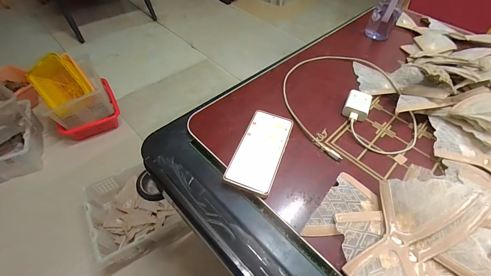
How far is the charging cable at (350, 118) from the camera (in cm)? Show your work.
Opposite edges: (289, 112), (413, 112)
True span parallel to the image plane ≈ 26.8 cm
Span in pixels = 413 - 289 = 124 px
Focal length ≈ 250 px
Distance = focal length * true span / span in pixels = 250 * 26.8 / 124 = 54.0 cm
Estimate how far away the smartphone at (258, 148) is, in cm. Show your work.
Opposite edges: (275, 114), (242, 189)
True span parallel to the image plane ≈ 14.3 cm
Span in pixels = sqrt((275 - 242)^2 + (189 - 114)^2) = 82 px
Distance = focal length * true span / span in pixels = 250 * 14.3 / 82 = 43.6 cm
